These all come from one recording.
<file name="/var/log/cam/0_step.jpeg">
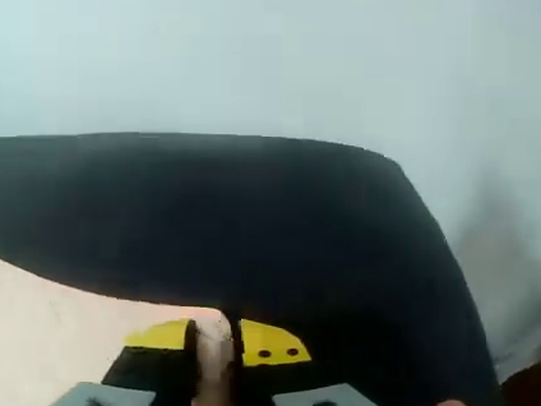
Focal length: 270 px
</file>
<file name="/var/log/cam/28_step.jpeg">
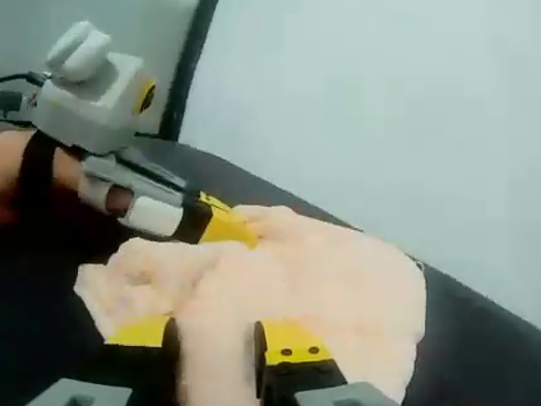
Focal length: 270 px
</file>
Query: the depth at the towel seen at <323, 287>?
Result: The camera's distance to the towel seen at <323, 287> comes out to 148 mm.
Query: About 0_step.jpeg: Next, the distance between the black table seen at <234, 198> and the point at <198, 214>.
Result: The estimated distance from the point at <198, 214> to the black table seen at <234, 198> is 36 mm.
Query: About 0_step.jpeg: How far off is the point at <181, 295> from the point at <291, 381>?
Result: The point at <291, 381> and the point at <181, 295> sit about 86 mm from each other.
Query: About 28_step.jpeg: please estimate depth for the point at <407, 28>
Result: The depth at the point at <407, 28> is 414 mm.
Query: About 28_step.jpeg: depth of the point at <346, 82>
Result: The camera is separated from the point at <346, 82> by 512 mm.
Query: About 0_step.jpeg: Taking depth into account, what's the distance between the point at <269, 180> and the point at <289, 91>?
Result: distance from the point at <269, 180> to the point at <289, 91> is roughly 155 mm
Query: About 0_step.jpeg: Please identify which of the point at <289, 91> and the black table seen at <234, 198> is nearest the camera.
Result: Looking at the point at <289, 91> and the black table seen at <234, 198>, the camera sits closer to the black table seen at <234, 198>.
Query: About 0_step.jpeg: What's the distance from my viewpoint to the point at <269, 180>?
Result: The point at <269, 180> is at a depth of 257 mm.
